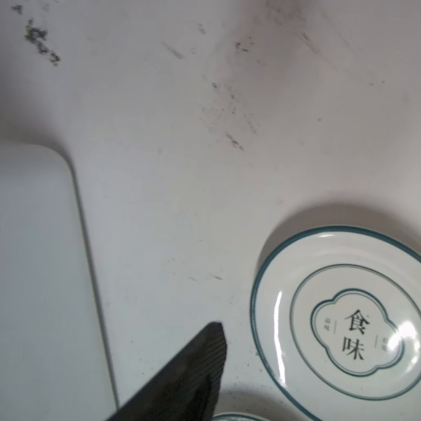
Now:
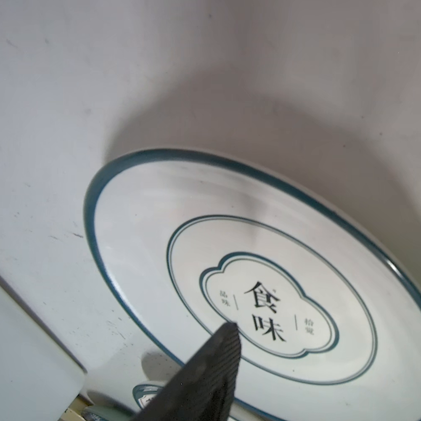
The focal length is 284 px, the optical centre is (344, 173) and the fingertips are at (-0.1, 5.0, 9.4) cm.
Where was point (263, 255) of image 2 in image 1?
[368, 289]
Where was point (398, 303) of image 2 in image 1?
out of view
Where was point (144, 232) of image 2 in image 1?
[285, 281]
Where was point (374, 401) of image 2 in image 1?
out of view
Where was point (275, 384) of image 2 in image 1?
[346, 403]
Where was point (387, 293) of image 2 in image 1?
out of view
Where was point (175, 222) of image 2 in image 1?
[309, 272]
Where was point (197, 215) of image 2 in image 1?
[326, 265]
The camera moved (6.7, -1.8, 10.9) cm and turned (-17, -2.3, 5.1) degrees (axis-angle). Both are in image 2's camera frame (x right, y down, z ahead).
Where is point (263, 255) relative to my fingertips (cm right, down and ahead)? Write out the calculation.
In image 1: (368, 289)
Lens distortion: small
Corrected for the turn = (368, 289) rotated by (17, 2.3, -5.1) degrees = (383, 196)
Parallax in x = 383 - 263 = 120 px
Pixels from centre = 383 - 344 = 39 px
Depth = (focal length · move right - pixels from centre · move ahead) / parallax = (284 · 6.7 - 39 · 10.9) / 120 = (1902.8 - 425.1) / 120 = 1477.7 / 120 = 12.3 cm
Right of the camera ≈ -3.5 cm
Down from the camera ≈ 3.3 cm
Offset = (right, down, depth) - fingertips = (-3.5, 3.3, 12.3) - (-0.1, 5.0, 9.4) = (-3.4, -1.7, 2.9) cm
Between the fingers? no
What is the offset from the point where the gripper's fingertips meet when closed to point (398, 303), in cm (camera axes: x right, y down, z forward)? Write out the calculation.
In image 1: out of view, so can't triangulate
Depth by eye ≈ 10.5 cm
Right of the camera ≈ 2.0 cm
Down from the camera ≈ 4.5 cm
Offset = (right, down, depth) - fingertips = (2.0, 4.5, 10.5) - (-0.1, 5.0, 9.4) = (2.1, -0.5, 1.1) cm
Between the fingers? maybe
